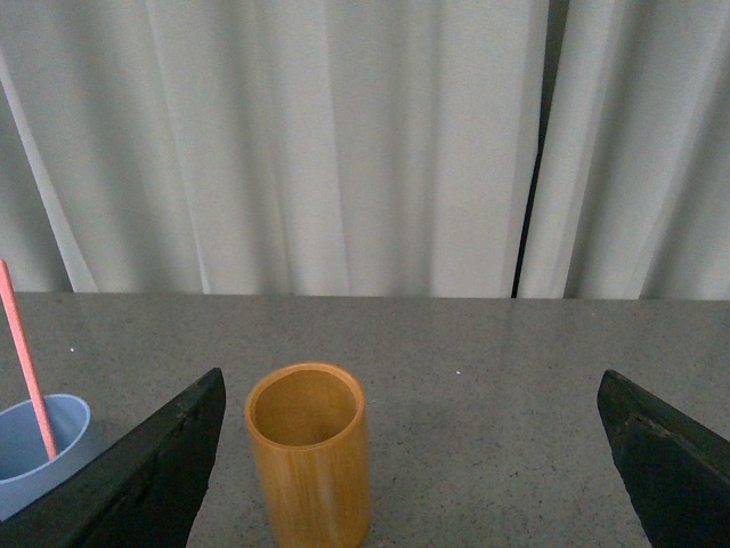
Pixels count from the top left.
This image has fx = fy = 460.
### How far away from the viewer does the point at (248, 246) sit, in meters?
0.64

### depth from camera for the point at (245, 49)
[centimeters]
53

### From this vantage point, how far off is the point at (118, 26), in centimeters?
53

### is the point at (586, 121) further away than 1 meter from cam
no

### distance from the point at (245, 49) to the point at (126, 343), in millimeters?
390

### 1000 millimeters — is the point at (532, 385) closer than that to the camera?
yes

